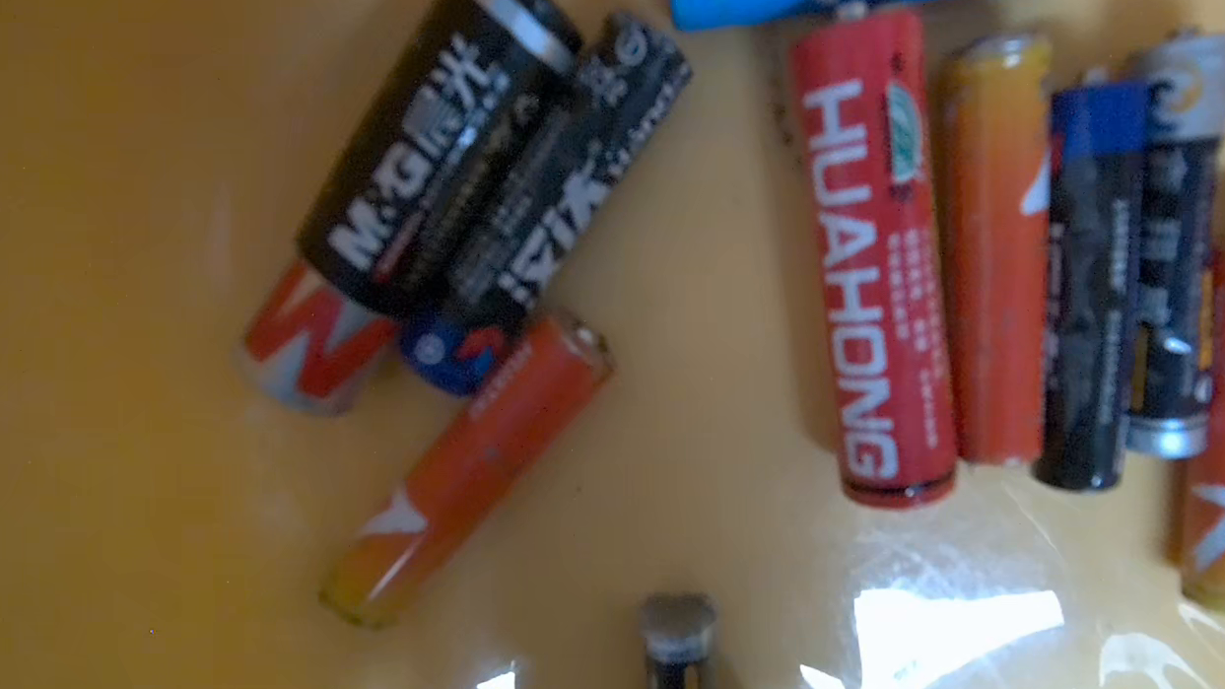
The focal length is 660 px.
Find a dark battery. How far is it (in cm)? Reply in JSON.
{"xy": [634, 75], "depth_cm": 6.7}
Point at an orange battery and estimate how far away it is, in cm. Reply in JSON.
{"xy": [555, 371], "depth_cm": 7.4}
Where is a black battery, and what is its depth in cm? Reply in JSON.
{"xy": [483, 70], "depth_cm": 6.5}
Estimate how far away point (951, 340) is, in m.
0.076
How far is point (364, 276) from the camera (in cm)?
6.9
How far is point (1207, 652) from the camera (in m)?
0.089
